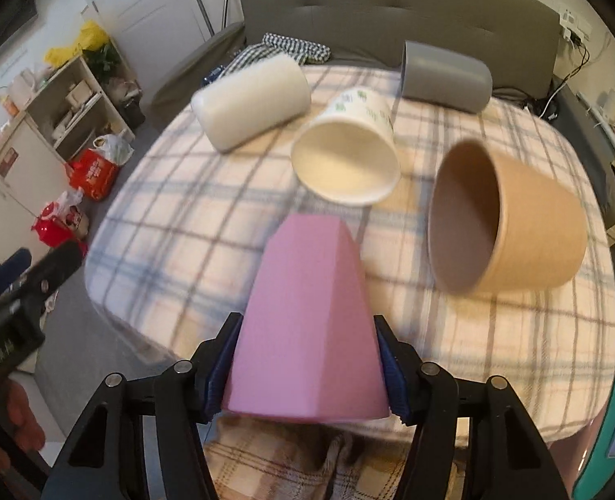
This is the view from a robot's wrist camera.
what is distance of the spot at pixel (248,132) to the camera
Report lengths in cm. 21.3
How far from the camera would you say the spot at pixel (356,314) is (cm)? 9.3
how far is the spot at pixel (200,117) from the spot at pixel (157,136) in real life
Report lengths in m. 1.465
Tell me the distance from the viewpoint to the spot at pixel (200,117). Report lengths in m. 0.186
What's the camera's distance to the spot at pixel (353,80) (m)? 0.268
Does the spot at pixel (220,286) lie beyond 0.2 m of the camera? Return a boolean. False
